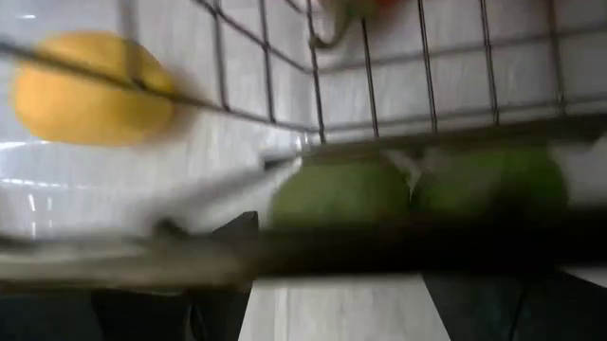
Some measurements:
So how far away from us is the point at (x=110, y=36) in this picture? In centimeters, please. Leave out the unit.
12.6
Is the point at (x=183, y=66) located more distant from the camera compared to the point at (x=397, y=155)? True or false?
True.
need distance the point at (x=137, y=205) to the point at (x=110, y=36)
In centimeters, please. Leave out the unit.
8.4
Depth estimate for the point at (x=217, y=158), please. In centimeters, please. Leave out the unit.
15.6
Camera-to-point at (x=311, y=320) range? In centimeters, please. Leave out the unit.
14.7
Along the viewing direction, how far away is the point at (x=213, y=207)? In centimeters, please. Leave out the unit.
15.6
